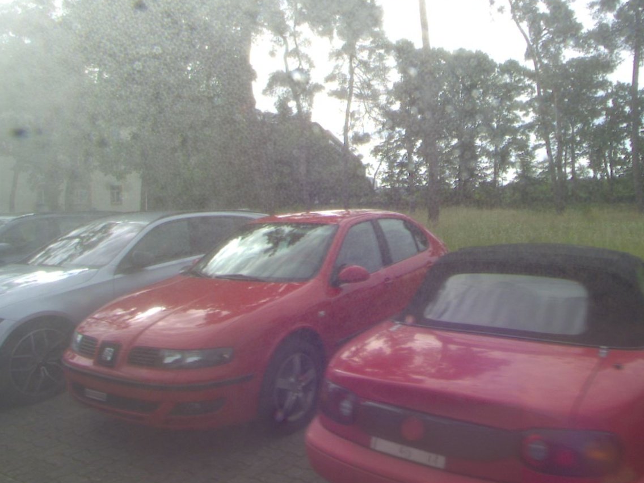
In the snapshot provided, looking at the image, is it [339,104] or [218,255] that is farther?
[339,104]

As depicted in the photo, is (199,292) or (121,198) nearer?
(199,292)

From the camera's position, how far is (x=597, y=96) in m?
49.1

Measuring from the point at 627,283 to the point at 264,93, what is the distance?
12162mm

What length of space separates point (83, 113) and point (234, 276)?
8792 millimetres

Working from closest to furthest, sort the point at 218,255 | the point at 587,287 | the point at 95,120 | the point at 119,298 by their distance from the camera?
the point at 587,287 → the point at 119,298 → the point at 218,255 → the point at 95,120

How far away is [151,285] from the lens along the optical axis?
15.1 ft

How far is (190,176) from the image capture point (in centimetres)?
2999

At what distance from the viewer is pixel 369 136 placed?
5863 centimetres

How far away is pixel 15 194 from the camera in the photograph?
4765 centimetres

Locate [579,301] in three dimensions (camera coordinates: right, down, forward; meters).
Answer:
(1.81, 0.41, 3.82)

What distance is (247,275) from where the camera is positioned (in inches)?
185

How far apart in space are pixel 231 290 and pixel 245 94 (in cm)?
1029

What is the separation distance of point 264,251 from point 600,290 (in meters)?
3.76

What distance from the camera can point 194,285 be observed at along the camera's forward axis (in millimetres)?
4346

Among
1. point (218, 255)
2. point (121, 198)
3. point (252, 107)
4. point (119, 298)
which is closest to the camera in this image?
point (119, 298)

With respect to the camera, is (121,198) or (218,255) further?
(121,198)

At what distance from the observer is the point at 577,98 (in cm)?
4974

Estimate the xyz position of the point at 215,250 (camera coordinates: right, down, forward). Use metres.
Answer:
(-0.98, 0.08, 5.23)

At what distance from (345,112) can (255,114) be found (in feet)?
148

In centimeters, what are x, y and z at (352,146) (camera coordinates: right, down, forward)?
(295, -886, 5365)

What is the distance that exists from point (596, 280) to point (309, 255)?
3.37 metres

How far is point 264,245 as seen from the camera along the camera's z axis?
574cm
